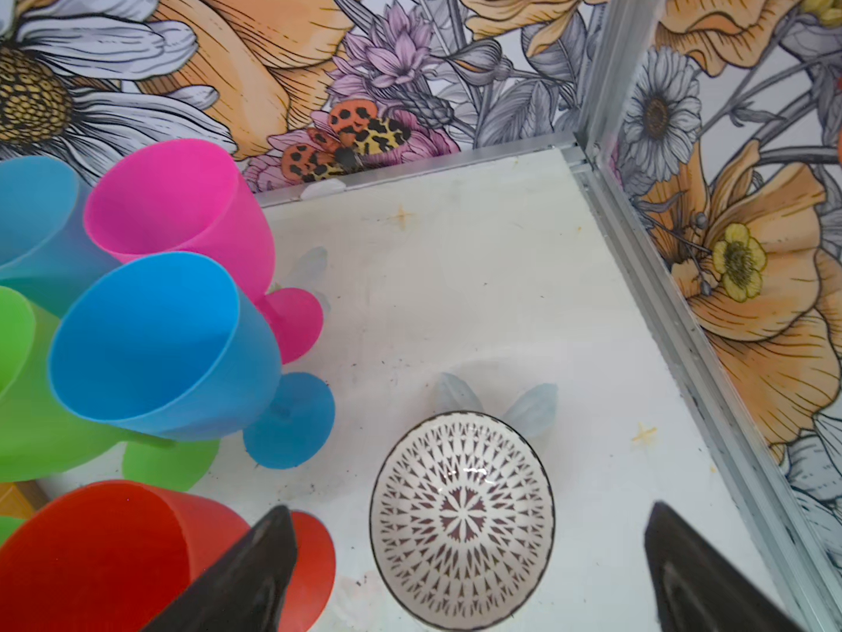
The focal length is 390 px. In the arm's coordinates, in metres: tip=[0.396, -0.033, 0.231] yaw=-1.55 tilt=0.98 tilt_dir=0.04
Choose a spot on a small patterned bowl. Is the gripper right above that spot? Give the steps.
Small patterned bowl: at (463, 522)
Spot straight below the gripper: (471, 535)
Gap right in the picture ≈ -0.006 m
Gap up in the picture ≈ 0.007 m
Picture right, in the arm's axes = (cos(yaw), sin(yaw)) = (cos(-1.55), sin(-1.55)) = (0.021, -1.000)
Picture up, in the arm's axes = (-sin(yaw), cos(yaw)) = (1.000, 0.021)
Move = gap right × picture right + gap up × picture up = -0.006 × (0.021, -1.000) + 0.007 × (1.000, 0.021) = (0.007, 0.006) m
Target = tip + move = (0.396, -0.033) + (0.007, 0.006) = (0.403, -0.027) m
Distance to move = √(0.007² + 0.006²) = 0.009 m
Lined up (within 0.02 m)? 0.009 < 0.02, so yes
